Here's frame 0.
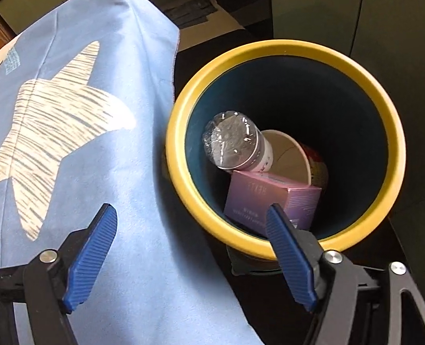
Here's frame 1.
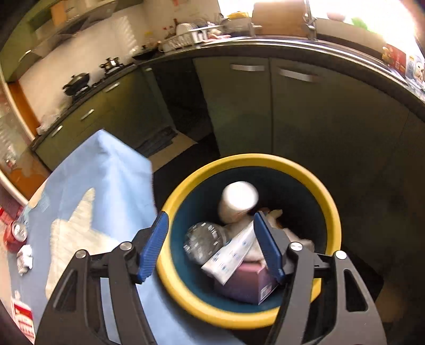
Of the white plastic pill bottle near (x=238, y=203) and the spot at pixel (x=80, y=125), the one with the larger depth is the spot at pixel (x=80, y=125).
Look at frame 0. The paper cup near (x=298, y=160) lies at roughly 291 millimeters from the camera.
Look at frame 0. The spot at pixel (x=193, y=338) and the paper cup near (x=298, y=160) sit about 228 millimeters from each other.
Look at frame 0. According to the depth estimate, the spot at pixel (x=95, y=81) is 212 millimeters from the camera.
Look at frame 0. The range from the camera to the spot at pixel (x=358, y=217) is 179 millimeters.
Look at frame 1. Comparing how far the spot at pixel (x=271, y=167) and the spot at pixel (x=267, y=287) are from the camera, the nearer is the spot at pixel (x=267, y=287).
